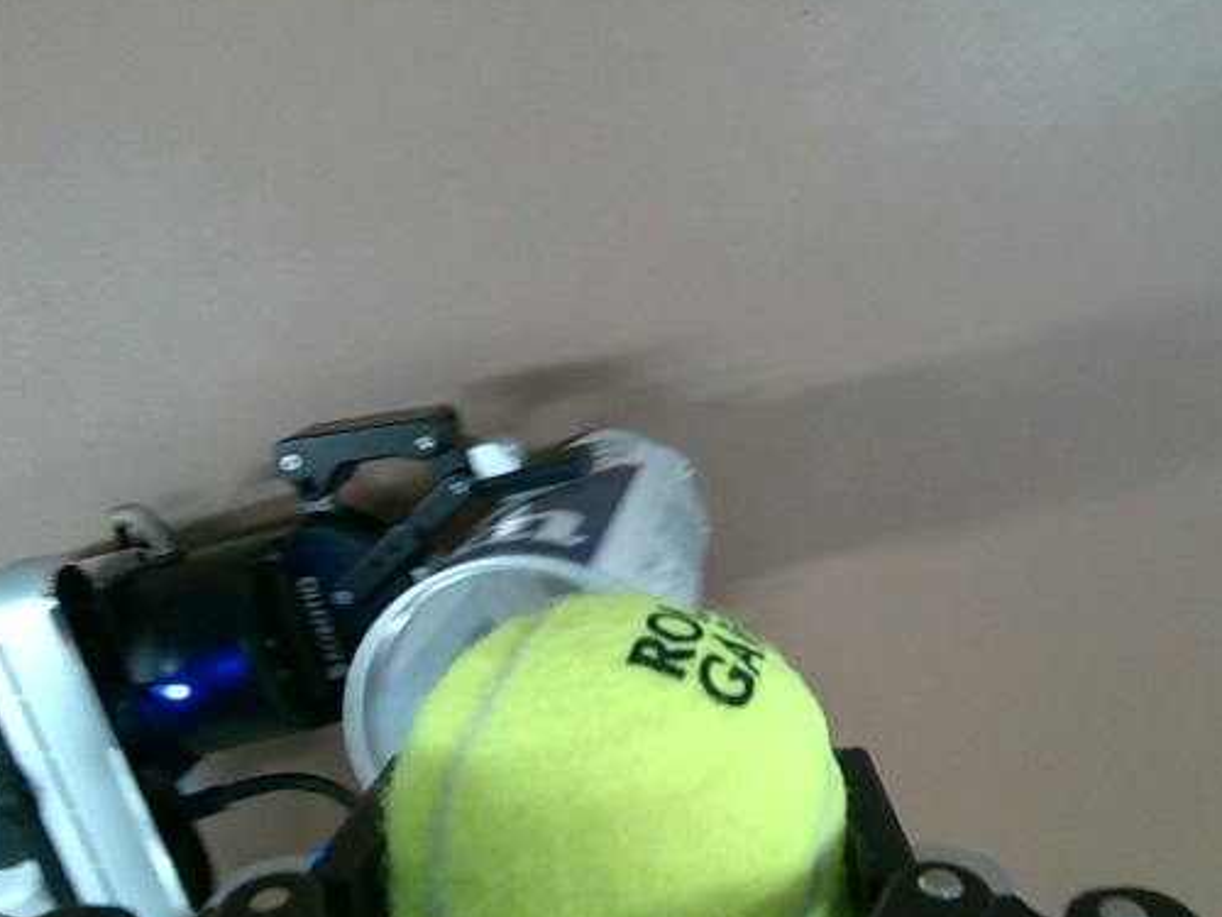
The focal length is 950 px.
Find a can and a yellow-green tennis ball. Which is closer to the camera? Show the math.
Can: at (624, 529), depth ≈ 26.8 cm
Yellow-green tennis ball: at (614, 815), depth ≈ 11.5 cm
Compare the depths: 11.5 < 26.8
Answer: yellow-green tennis ball
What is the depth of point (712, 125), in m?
0.377
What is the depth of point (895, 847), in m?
0.123
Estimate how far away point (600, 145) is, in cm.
38.0
